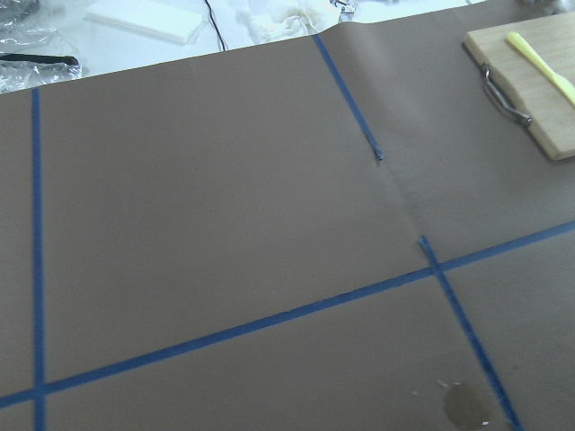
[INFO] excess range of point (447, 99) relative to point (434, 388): 19cm.
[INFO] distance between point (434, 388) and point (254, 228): 24cm.
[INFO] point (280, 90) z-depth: 57cm.
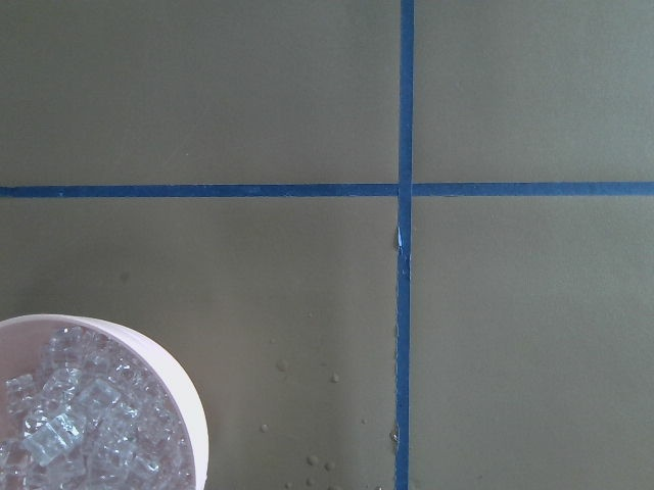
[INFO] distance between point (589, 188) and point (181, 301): 33cm.
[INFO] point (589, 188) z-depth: 36cm.
